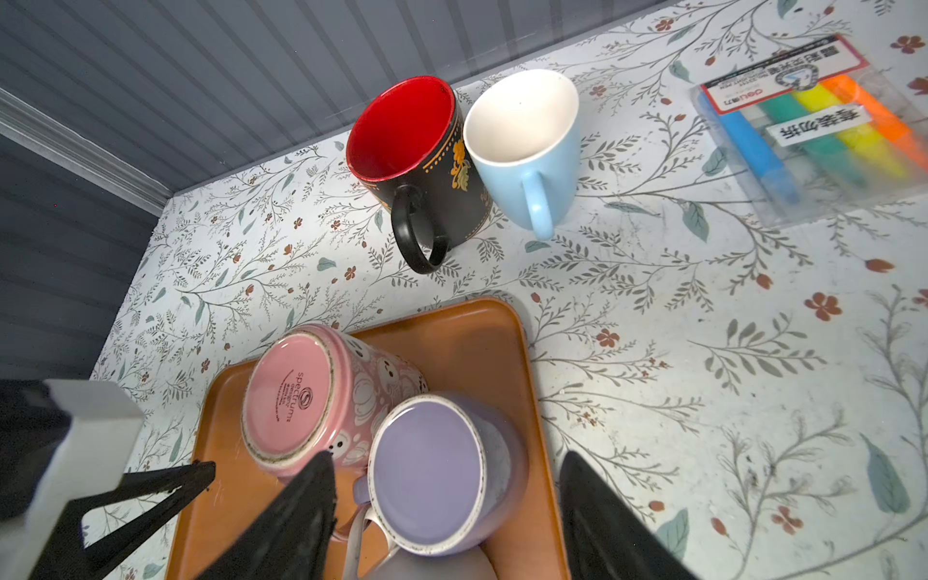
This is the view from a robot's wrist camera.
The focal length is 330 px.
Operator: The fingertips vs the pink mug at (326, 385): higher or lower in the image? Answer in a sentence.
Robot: In the image, the fingertips appear lower than the pink mug at (326, 385).
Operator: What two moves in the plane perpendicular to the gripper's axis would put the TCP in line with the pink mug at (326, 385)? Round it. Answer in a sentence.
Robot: The in-plane displacement from the gripper axis to the pink mug at (326, 385) amounts to 7 centimetres to the left and 5 centimetres down.
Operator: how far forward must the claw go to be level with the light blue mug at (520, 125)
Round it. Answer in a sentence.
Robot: Along the tool axis, the light blue mug at (520, 125) sits beyond the tool tip by 24 centimetres.
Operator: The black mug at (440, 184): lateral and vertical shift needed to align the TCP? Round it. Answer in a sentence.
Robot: Relative to where the gripper currently aims, the black mug at (440, 184) lies 0 centimetres to the left and 4 centimetres up.
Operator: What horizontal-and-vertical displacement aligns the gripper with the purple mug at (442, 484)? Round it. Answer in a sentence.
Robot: Lining up the fingers on the purple mug at (442, 484) means moving them 0 centimetres to the left and 8 centimetres down.
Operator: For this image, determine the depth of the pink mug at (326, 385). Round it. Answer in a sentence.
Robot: The photo places the pink mug at (326, 385) at a depth of 19 centimetres.
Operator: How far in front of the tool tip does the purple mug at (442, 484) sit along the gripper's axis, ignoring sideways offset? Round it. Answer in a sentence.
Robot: Depth-wise, along the approach, the purple mug at (442, 484) lies in front of the fingers by 5 centimetres.
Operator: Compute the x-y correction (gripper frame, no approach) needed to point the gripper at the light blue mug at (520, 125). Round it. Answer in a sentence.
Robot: Along its own axes, the gripper should go toward the light blue mug at (520, 125) by 7 centimetres to the right and 7 centimetres up.
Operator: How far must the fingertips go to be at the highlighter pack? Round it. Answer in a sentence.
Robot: The separation between the fingertips and the highlighter pack measures 33 centimetres.
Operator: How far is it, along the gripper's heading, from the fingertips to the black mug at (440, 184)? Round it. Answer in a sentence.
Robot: The forward distance from the fingertips along the gripper's axis to the black mug at (440, 184) is 21 centimetres.
